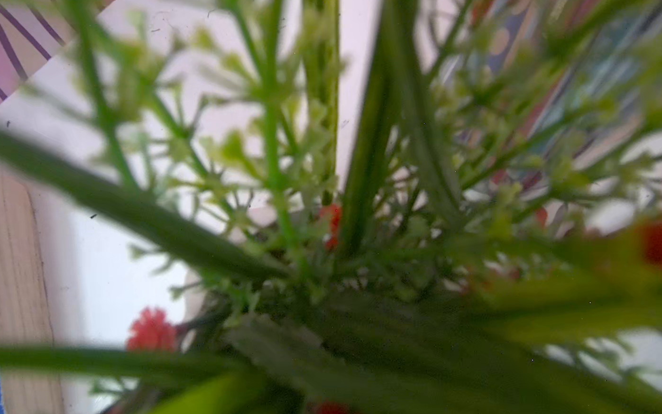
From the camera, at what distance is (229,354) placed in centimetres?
7.0

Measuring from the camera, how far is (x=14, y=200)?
16.0cm

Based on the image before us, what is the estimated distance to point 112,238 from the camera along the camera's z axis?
0.550 feet

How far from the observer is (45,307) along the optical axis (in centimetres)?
15.8

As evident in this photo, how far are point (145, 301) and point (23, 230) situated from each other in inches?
2.86

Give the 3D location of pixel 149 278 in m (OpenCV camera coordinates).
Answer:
(-0.094, 0.034, 0.163)

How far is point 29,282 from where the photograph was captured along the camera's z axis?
15.4cm

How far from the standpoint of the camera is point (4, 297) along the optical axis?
139mm

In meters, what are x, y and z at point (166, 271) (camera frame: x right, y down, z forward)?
(-0.085, 0.031, 0.163)

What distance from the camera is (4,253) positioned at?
145 millimetres

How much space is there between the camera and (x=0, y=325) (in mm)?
133

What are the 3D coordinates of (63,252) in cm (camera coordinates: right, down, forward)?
(-14.2, 2.2, 16.6)

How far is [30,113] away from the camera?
0.598 feet
